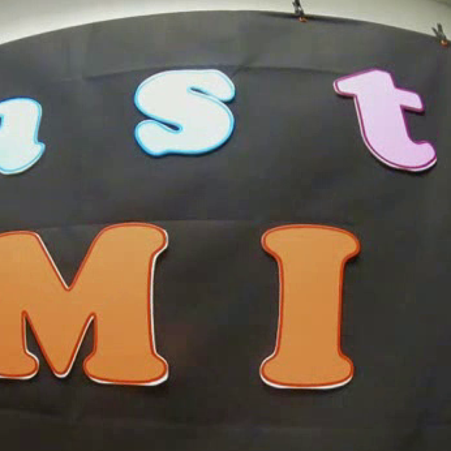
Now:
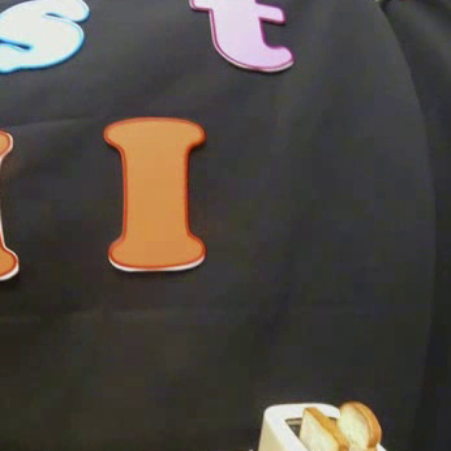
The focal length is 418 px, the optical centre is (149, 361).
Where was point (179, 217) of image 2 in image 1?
[332, 334]
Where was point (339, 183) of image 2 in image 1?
out of view
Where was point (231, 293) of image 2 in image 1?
[374, 413]
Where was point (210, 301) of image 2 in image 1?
[354, 420]
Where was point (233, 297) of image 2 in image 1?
[378, 414]
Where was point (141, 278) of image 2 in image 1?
[290, 394]
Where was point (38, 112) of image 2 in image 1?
[192, 207]
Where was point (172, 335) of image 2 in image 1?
[315, 450]
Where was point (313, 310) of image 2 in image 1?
[447, 427]
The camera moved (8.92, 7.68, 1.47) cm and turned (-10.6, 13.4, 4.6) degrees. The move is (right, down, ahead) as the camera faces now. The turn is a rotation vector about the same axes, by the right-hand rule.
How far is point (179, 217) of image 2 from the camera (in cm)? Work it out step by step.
Match in image 1: (332, 334)
Lens distortion: too large to triangulate
Estimated depth ≈ 65.3 cm
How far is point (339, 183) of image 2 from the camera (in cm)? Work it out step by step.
Match in image 1: out of view, so can't triangulate
Estimated depth ≈ 63.3 cm
